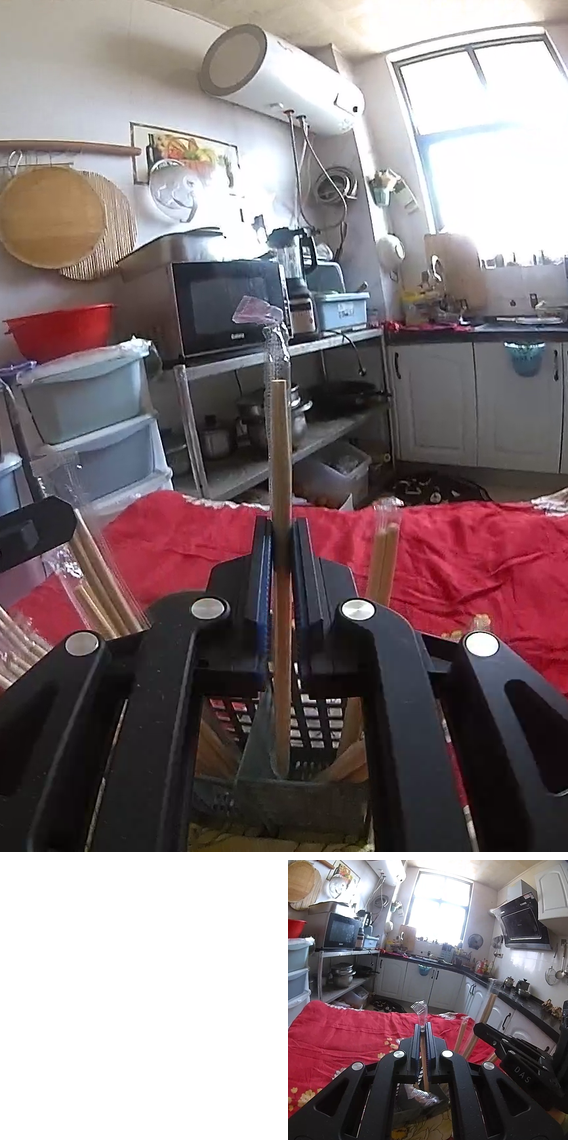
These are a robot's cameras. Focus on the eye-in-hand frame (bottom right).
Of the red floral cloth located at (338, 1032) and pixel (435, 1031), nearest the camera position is the red floral cloth located at (338, 1032).
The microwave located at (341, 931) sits 73 centimeters from the camera.
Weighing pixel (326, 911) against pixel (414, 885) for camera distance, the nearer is pixel (326, 911).
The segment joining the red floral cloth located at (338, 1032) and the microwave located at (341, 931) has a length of 80 centimeters.
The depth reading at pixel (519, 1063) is 8 centimeters.
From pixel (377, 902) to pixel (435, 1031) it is 207 centimeters.
